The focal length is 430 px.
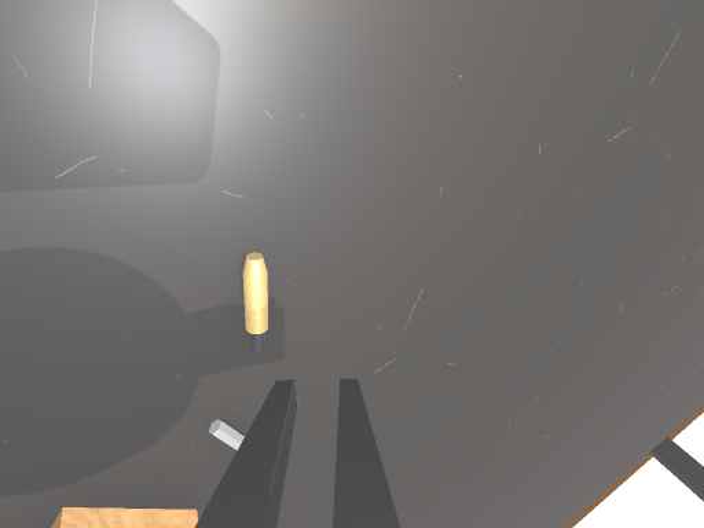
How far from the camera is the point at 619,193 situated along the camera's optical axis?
0.223 m

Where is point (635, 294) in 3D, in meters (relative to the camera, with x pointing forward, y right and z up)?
(0.281, 0.184, -0.020)

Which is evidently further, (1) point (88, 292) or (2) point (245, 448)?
(1) point (88, 292)

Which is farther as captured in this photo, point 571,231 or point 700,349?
point 700,349

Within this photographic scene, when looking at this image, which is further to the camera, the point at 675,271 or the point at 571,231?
the point at 675,271

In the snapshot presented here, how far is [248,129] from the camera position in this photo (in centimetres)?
13.6

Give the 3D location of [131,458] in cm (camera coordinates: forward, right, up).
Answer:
(18.2, -9.3, -8.2)

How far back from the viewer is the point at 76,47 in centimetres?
10.9

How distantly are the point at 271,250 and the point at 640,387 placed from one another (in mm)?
350

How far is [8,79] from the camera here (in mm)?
107

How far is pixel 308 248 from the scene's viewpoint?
166mm

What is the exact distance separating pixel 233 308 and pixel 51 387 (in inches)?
2.63

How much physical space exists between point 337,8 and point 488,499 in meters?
0.365

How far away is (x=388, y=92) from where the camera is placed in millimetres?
148

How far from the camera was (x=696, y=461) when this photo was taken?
6.967 feet

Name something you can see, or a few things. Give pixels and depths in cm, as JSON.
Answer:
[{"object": "plug", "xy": [256, 300], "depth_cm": 15.7}]

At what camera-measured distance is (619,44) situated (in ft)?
0.578

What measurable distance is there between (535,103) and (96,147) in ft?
0.518
